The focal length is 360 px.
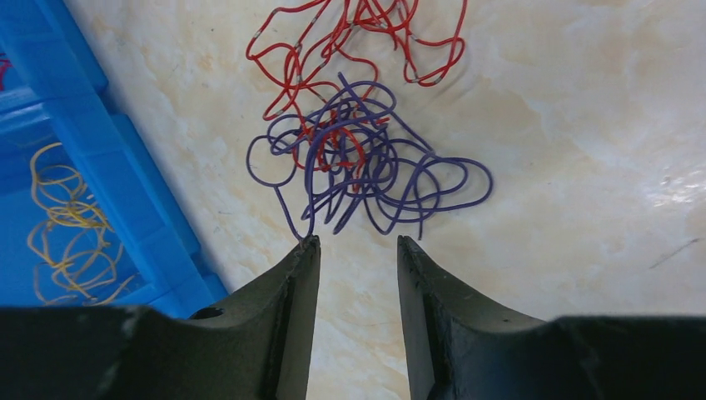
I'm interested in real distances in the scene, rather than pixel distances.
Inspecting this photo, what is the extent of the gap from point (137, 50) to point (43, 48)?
0.057m

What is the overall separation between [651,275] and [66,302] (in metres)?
0.500

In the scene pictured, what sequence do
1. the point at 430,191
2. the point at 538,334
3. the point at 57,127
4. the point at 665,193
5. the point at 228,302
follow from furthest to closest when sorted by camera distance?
the point at 57,127 → the point at 430,191 → the point at 665,193 → the point at 228,302 → the point at 538,334

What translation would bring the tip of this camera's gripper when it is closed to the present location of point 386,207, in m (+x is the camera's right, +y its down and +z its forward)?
(0.016, -0.015, 0.054)

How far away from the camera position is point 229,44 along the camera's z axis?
0.213m

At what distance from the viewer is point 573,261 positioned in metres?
0.165

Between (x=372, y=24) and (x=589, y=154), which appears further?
(x=372, y=24)

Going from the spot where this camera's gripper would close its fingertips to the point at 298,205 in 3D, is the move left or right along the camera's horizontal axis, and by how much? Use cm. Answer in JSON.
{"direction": "left", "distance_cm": 4.0}

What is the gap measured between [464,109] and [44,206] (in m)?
0.407

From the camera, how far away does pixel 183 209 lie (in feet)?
1.001

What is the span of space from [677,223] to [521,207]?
5.7cm

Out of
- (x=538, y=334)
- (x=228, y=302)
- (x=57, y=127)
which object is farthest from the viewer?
(x=57, y=127)

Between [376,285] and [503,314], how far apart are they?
6.35 inches

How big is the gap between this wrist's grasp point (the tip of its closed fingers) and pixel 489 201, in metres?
0.070

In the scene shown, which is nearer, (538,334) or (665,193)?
(538,334)

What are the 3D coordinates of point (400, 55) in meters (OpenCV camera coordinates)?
(0.019, -0.067, 0.167)

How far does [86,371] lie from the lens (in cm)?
3.1

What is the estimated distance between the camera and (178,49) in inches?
9.24

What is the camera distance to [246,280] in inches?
11.90

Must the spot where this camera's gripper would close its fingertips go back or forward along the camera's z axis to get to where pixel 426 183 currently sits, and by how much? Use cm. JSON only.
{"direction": "forward", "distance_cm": 3.6}

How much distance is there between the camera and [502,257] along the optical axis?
18.1 centimetres

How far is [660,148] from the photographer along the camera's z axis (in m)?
0.133

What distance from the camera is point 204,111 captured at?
246 mm

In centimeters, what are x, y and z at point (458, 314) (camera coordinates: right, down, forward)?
(2.0, 2.3, 7.3)

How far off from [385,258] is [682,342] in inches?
7.43

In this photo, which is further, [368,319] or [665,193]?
[368,319]

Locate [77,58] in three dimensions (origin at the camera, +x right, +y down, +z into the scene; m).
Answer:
(-0.205, -0.103, 0.258)
